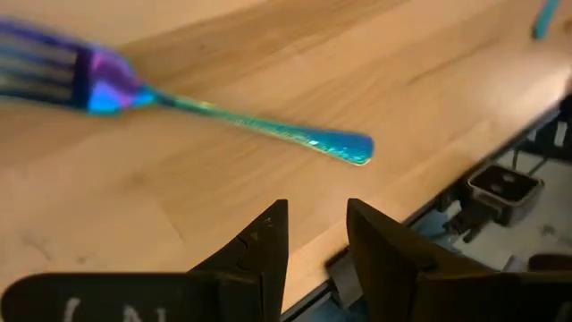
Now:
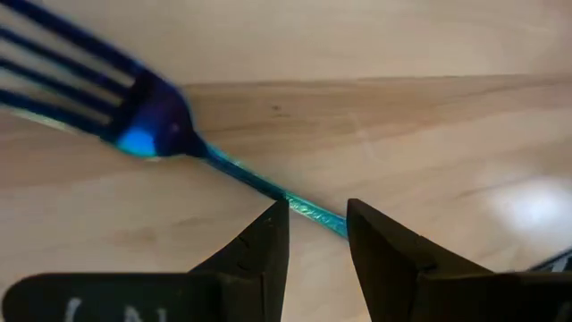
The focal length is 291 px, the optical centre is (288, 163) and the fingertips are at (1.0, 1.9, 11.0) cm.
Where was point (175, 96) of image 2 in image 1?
[117, 59]
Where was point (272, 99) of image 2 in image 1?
[197, 40]
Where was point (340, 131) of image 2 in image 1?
[267, 52]
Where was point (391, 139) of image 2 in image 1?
[320, 47]
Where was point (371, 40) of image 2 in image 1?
out of view
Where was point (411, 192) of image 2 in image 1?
[360, 92]
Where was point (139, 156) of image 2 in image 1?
[107, 116]
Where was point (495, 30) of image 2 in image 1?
out of view
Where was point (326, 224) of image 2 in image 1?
[290, 135]
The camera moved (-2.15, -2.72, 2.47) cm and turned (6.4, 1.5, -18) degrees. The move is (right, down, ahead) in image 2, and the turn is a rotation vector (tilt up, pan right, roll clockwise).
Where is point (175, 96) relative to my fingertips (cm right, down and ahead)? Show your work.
Match in image 1: (117, 59)
Lens distortion: small
With the camera's turn undone = (117, 59) rotated by (-6.4, -1.5, 18) degrees = (149, 46)
Shift in y = 46 − 96 = -50 px
Pixels from centre = 46 − 163 = -117 px
Depth = (focal length × move down − pixels from centre × move ahead) / shift = (291 × (-2.72) − (-117) × 2.47) / (-50) = (-791.52 − (-288.99)) / (-50) = -502.53 / (-50) = 10.1 cm
Right of the camera = (x − centre x) × depth / focal length = (175 − 288) × 10.1 / 291 = -3.9 cm
Down from the camera = (y − centre y) × depth / focal length = (96 − 163) × 10.1 / 291 = -2.3 cm
From the fingertips = (right, down, depth) − fingertips = (-3.9, -2.3, 10.1) − (1.0, 1.9, 11.0) = (-4.9, -4.2, -0.9) cm
Would closing now pinch that exact spot? no
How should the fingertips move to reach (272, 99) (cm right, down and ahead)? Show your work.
Match in image 1: (197, 40)
Lens distortion: small
With the camera's turn undone = (197, 40) rotated by (-6.4, -1.5, 18) degrees = (229, 54)
Shift in y = 54 − 99 = -45 px
Pixels from centre = 54 − 163 = -109 px
Depth = (focal length × move down − pixels from centre × move ahead) / shift = (291 × (-2.72) − (-109) × 2.47) / (-45) = (-791.52 − (-269.23)) / (-45) = -522.29 / (-45) = 11.6 cm
Right of the camera = (x − centre x) × depth / focal length = (272 − 288) × 11.6 / 291 = -0.6 cm
Down from the camera = (y − centre y) × depth / focal length = (99 − 163) × 11.6 / 291 = -2.6 cm
From the fingertips = (right, down, depth) − fingertips = (-0.6, -2.6, 11.6) − (1.0, 1.9, 11.0) = (-1.6, -4.5, 0.6) cm
Would closing now pinch that exact spot? no
